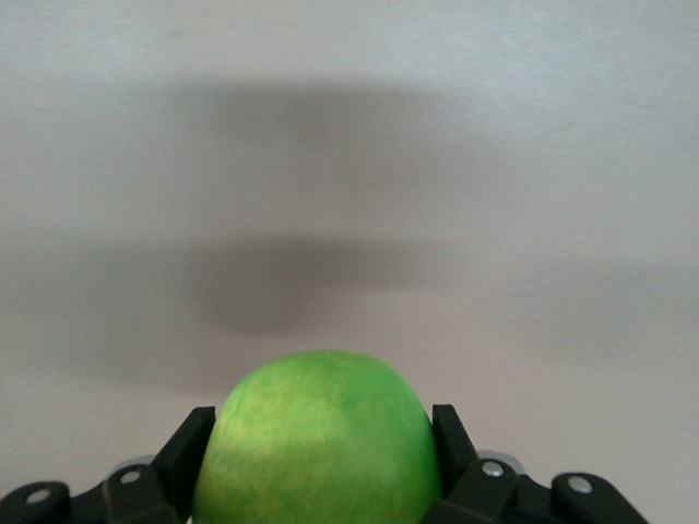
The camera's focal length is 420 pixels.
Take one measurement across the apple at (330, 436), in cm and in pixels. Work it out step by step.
Physical size ~ 6.8 cm
Endpoints: (211, 436), (433, 436)
Size in pixels = 433 - 211 = 222 px
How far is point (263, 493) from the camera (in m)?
0.109
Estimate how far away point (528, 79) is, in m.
0.244
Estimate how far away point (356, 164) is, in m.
0.275
